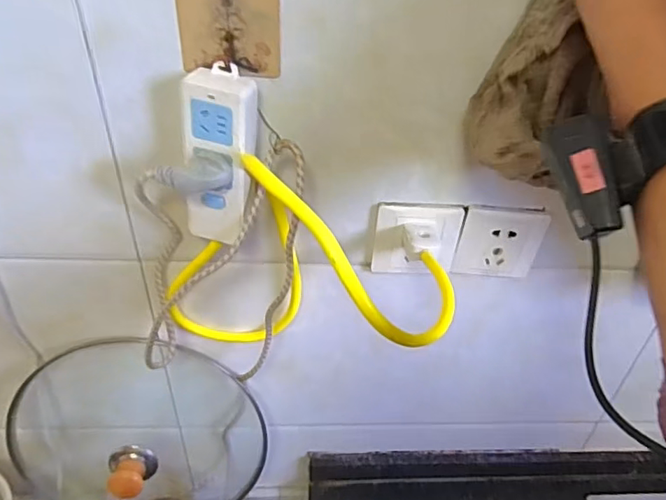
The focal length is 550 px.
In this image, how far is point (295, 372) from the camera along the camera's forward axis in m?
0.707

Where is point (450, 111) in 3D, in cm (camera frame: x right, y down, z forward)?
(10.2, -11.9, 47.4)

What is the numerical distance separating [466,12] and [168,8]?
8.97 inches

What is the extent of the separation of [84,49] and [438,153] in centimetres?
30.2

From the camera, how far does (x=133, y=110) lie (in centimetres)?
47.7

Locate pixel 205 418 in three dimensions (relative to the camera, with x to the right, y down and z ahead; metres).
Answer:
(-0.176, 0.233, 0.779)

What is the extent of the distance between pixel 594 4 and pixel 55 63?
396 millimetres

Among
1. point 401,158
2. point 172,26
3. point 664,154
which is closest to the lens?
point 664,154

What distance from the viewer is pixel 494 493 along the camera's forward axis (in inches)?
32.41

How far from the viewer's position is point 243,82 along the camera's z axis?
0.440 metres

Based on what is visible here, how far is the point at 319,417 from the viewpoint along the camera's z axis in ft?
2.474

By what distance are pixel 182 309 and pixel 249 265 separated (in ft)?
0.318

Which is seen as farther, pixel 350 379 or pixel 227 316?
pixel 350 379

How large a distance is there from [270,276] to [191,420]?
12.06 inches

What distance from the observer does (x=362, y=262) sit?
0.586 metres

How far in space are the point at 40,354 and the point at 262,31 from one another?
0.457 metres

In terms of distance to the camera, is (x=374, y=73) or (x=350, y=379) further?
(x=350, y=379)

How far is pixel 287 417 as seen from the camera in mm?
750

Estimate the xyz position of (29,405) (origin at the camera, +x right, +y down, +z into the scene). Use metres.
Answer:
(-0.361, 0.185, 0.685)

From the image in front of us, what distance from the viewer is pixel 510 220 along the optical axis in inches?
21.39

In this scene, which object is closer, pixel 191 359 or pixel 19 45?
pixel 19 45

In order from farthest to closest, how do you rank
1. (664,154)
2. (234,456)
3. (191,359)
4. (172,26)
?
(234,456) → (191,359) → (172,26) → (664,154)

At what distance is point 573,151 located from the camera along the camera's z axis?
31.3 cm
